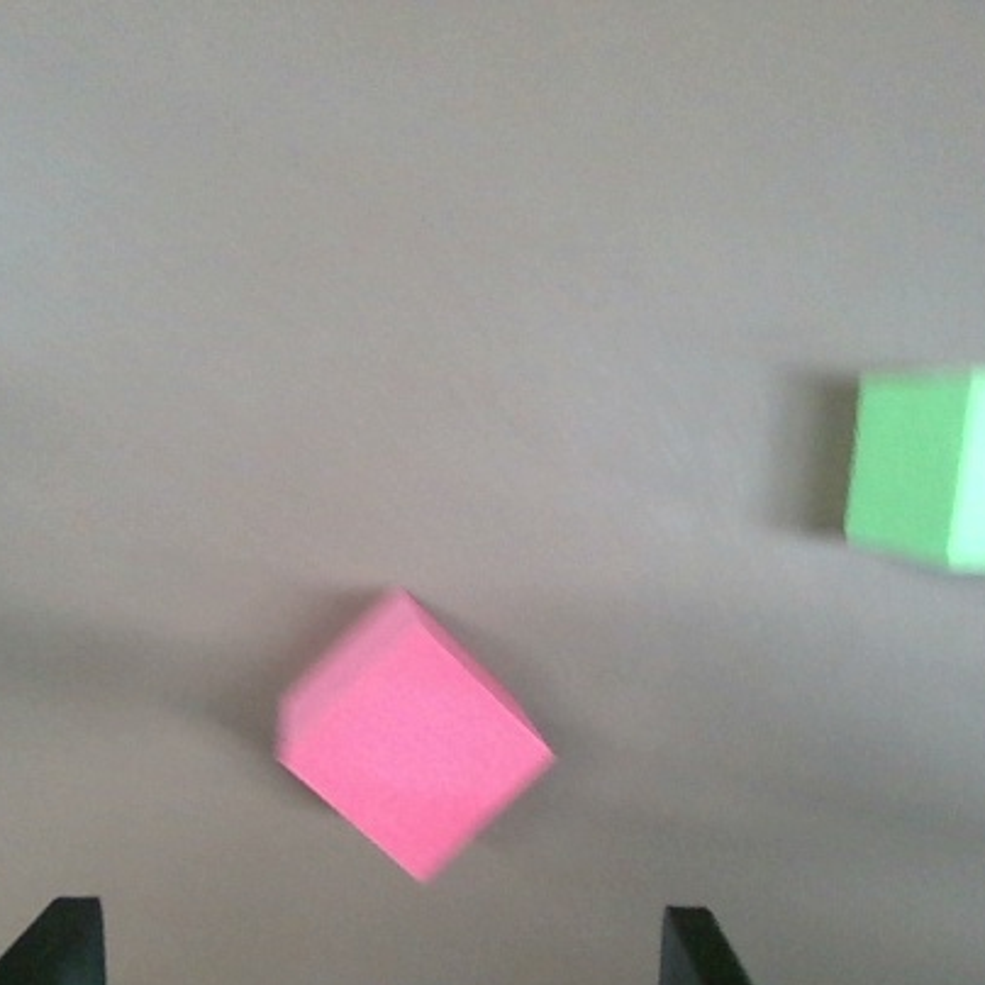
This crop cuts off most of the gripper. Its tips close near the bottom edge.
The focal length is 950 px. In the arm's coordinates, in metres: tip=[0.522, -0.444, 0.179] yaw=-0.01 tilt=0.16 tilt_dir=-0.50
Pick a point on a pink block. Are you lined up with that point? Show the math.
Pink block: at (401, 730)
Going straight down, the gripper lands at: (351, 736)
Gap right in the picture ≈ 0.015 m
Gap up in the picture ≈ 0.001 m
Picture right, in the arm's axes = (cos(yaw), sin(yaw)) = (cos(-0.01), sin(-0.01)) = (1.000, -0.010)
Picture up, in the arm's axes = (-sin(yaw), cos(yaw)) = (0.010, 1.000)
Move = gap right × picture right + gap up × picture up = 0.015 × (1.000, -0.010) + 0.001 × (0.010, 1.000) = (0.015, 0.001) m
Target = tip + move = (0.522, -0.444) + (0.015, 0.001) = (0.537, -0.443) m
Distance to move = √(0.015² + 0.001²) = 0.015 m
Lined up (within 0.02 m)? 0.015 < 0.02, so yes
